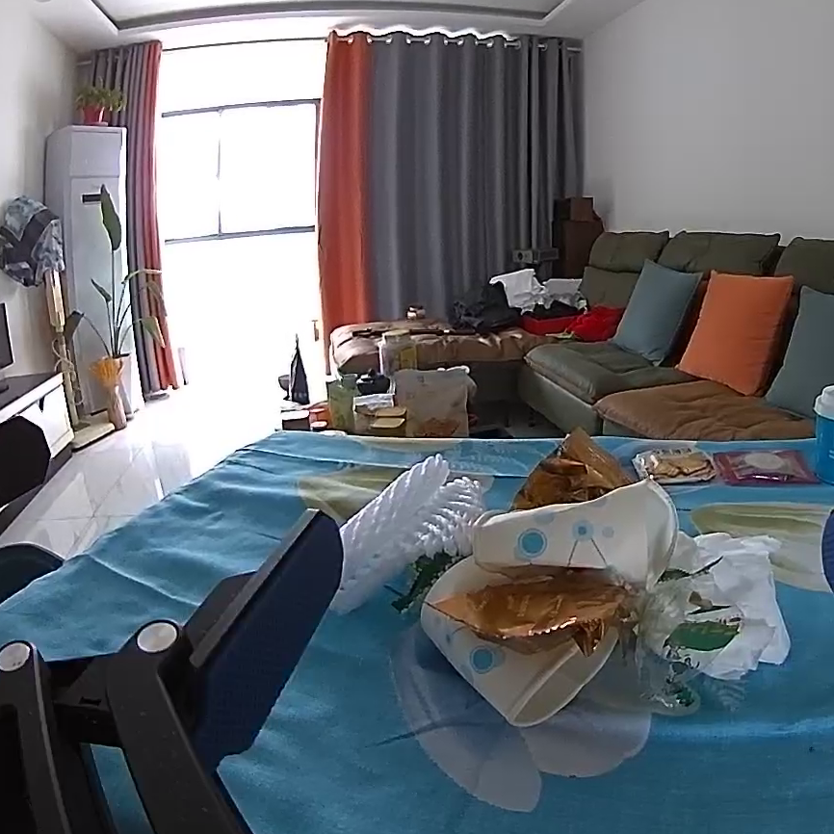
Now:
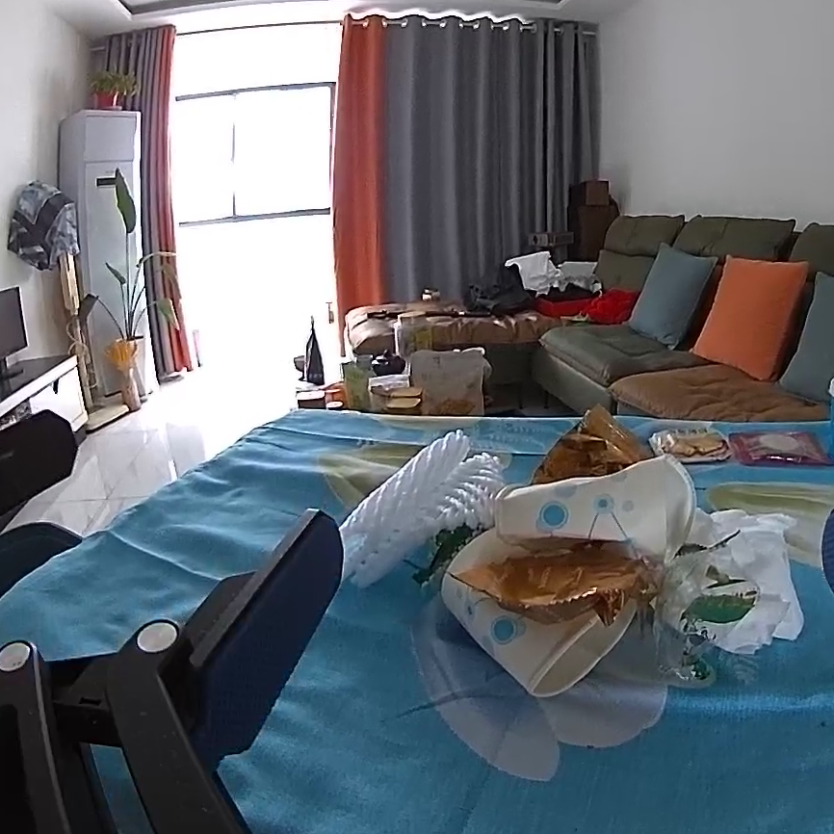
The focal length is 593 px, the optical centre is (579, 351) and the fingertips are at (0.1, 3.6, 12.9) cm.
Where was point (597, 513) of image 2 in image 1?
[577, 540]
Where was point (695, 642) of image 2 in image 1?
[678, 670]
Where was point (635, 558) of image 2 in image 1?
[616, 584]
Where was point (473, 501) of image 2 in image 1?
[451, 527]
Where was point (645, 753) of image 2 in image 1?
[628, 782]
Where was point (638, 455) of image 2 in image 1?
[620, 479]
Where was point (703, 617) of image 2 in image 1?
[686, 644]
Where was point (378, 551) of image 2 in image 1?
[357, 577]
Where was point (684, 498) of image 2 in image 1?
[665, 523]
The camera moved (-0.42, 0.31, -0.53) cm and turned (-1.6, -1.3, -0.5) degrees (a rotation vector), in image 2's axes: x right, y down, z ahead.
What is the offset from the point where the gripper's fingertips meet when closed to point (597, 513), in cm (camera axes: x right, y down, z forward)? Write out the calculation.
Same point in image 1: (577, 540)
Lens distortion: small
Corrected for the turn = (577, 540) rotated by (1.6, 1.3, 0.5) degrees = (589, 522)
Parallax in y = 522 - 513 = 9 px, too small to triangulate
Depth by eye ~ 24.8 cm
Right of the camera = (x - centre x) * depth / focal length = (597 - 579) * 24.8 / 593 = 0.8 cm
Down from the camera = (y - centre y) * depth / focal length = (513 - 351) * 24.8 / 593 = 6.8 cm
Offset = (right, down, depth) - fingertips = (0.8, 6.8, 24.8) - (0.1, 3.6, 12.9) = (0.7, 3.2, 11.9) cm
Would the fingertips close on that exact spot? no
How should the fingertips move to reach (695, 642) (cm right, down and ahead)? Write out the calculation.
Same point in image 1: (678, 670)
Lens distortion: too large to triangulate
Depth by eye ~ 22.4 cm
Right of the camera ~ 4.9 cm
Down from the camera ~ 12.2 cm
Offset = (right, down, depth) - fingertips = (4.9, 12.2, 22.4) - (0.1, 3.6, 12.9) = (4.8, 8.6, 9.5) cm
Would the fingertips close on that exact spot? no
